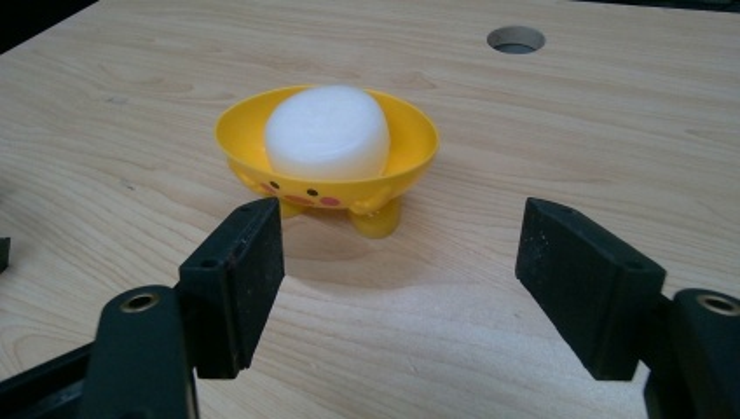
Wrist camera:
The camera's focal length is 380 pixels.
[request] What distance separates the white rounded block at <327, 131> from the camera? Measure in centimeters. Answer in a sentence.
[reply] The depth of the white rounded block at <327, 131> is 18.7 centimeters.
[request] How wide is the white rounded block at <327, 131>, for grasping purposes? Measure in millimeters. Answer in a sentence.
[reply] The estimated width of the white rounded block at <327, 131> is 64 millimeters.
